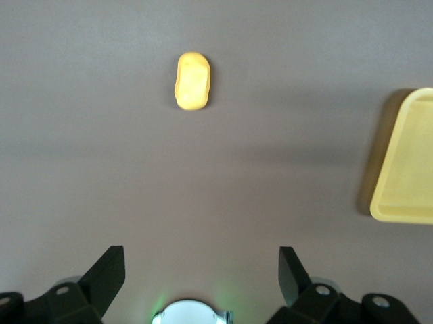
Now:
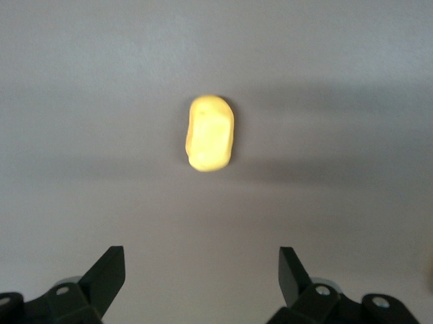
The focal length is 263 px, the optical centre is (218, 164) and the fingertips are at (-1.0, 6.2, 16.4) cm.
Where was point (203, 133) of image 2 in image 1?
[187, 79]
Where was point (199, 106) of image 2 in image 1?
[185, 59]
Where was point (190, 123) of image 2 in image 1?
[178, 72]
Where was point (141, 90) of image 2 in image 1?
[140, 49]
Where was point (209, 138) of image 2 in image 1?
[192, 83]
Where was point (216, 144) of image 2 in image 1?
[197, 87]
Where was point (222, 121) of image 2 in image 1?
[202, 70]
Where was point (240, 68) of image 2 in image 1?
[215, 33]
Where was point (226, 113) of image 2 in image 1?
[205, 64]
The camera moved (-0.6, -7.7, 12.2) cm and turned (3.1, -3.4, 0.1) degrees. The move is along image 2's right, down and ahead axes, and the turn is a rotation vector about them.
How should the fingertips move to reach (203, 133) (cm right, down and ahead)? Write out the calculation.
Match in image 1: (187, 79)
Lens distortion: small
Corrected for the turn = (187, 79) rotated by (-3.1, 3.4, -0.1) degrees = (203, 95)
Disparity in y = 95 - 133 = -38 px
Pixels from centre = 95 - 164 = -69 px
Depth = (focal length * move down - pixels from centre * move ahead) / disparity = (263 * (-7.7) - (-69) * 12.2) / (-38) = (-2025.1 - (-841.8)) / (-38) = -1183.3 / (-38) = 31.1 cm
Right of the camera = (x - centre x) * depth / focal length = (203 - 218) * 31.1 / 263 = -1.8 cm
Down from the camera = (y - centre y) * depth / focal length = (133 - 164) * 31.1 / 263 = -3.7 cm
Offset = (right, down, depth) - fingertips = (-1.8, -3.7, 31.1) - (-1.0, 6.2, 16.4) = (-0.8, -9.9, 14.7) cm
Between the fingers? no
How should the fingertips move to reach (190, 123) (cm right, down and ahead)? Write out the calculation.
Match in image 1: (178, 72)
Lens distortion: small
Corrected for the turn = (178, 72) rotated by (-3.1, 3.4, -0.1) degrees = (194, 88)
Disparity in y = 88 - 123 = -35 px
Pixels from centre = 88 - 164 = -76 px
Depth = (focal length * move down - pixels from centre * move ahead) / disparity = (263 * (-7.7) - (-76) * 12.2) / (-35) = (-2025.1 - (-927.2)) / (-35) = -1097.9 / (-35) = 31.4 cm
Right of the camera = (x - centre x) * depth / focal length = (190 - 218) * 31.4 / 263 = -3.3 cm
Down from the camera = (y - centre y) * depth / focal length = (123 - 164) * 31.4 / 263 = -4.9 cm
Offset = (right, down, depth) - fingertips = (-3.3, -4.9, 31.4) - (-1.0, 6.2, 16.4) = (-2.3, -11.1, 15.0) cm
Between the fingers? no
